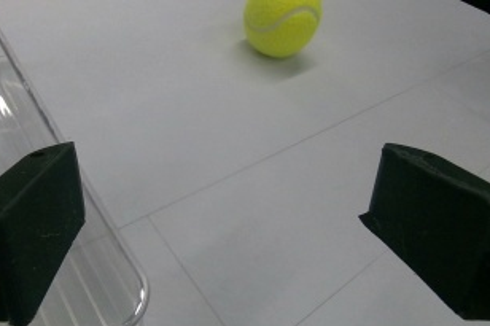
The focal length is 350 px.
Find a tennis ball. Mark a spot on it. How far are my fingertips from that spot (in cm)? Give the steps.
Where the fingertips would meet: pixel (220, 176), depth ≈ 10.8 cm
Tennis ball: pixel (280, 19), depth ≈ 27.5 cm
Ahead = object depth - fingertip depth = 27.5 - 10.8 = 16.7 cm
Right of the fingertips ≈ 5.6 cm
Down from the fingertips ≈ -13.3 cm
Distance = √(ahead² + right² + down²) = √(16.7² + 5.6² + (-13.3)²) = 22.1 cm
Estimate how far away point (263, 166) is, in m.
0.229
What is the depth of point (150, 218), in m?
0.191
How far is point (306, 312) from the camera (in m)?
0.171
